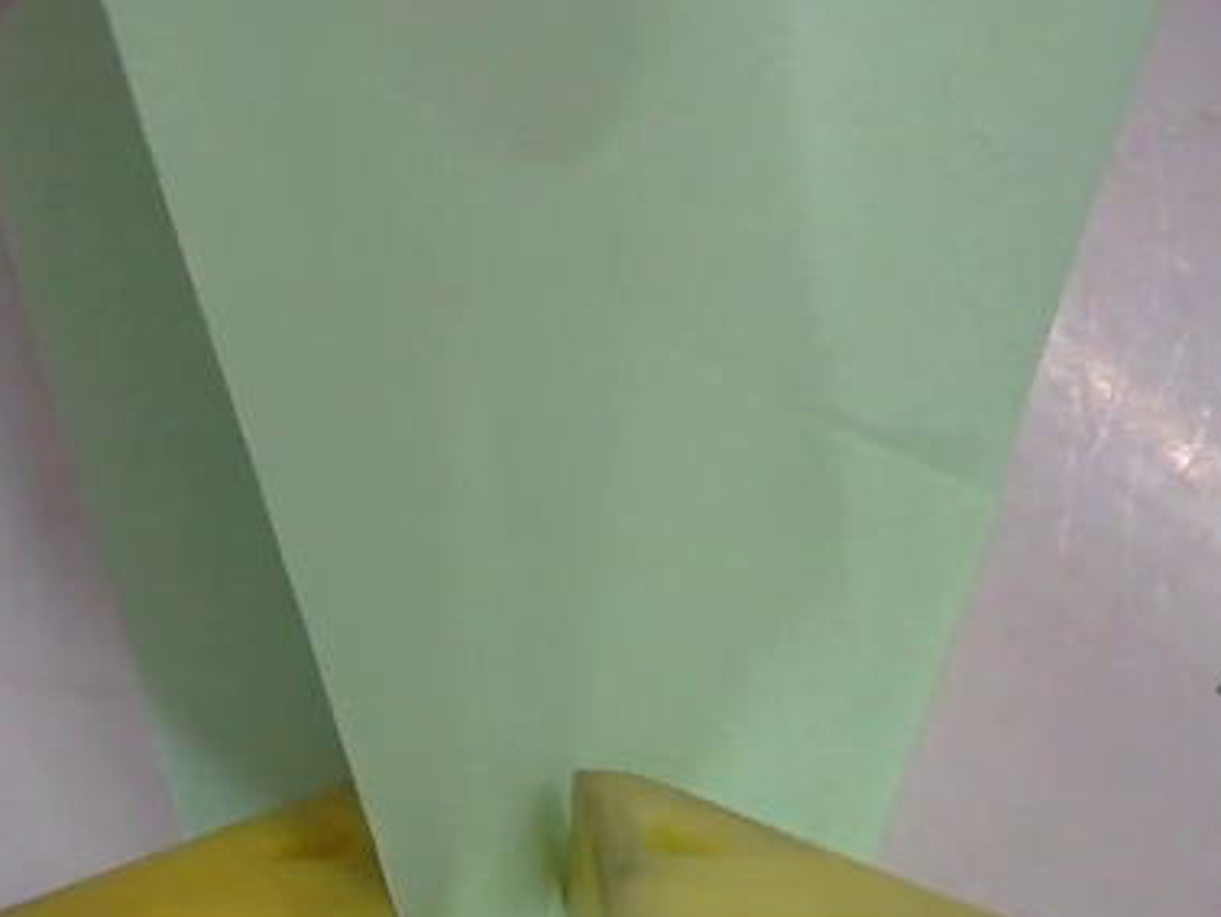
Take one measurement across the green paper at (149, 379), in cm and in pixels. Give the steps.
Physical span ~ 1.3 cm
Edges: (60, 408), (212, 360)
Span in the image = sqrt((212 - 60)**2 + (408 - 360)**2) = 159 px
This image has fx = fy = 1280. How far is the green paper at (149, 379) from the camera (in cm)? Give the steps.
Distance from the camera = focal length * physical span / span in the image = 1280 * 1.3 / 159 = 10.5 cm
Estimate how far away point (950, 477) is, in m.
0.107
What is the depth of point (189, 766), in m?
0.100
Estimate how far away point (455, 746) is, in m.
0.100
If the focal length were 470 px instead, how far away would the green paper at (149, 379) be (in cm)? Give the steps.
Distance from the camera = focal length * physical span / span in the image = 470 * 1.3 / 159 = 3.8 cm
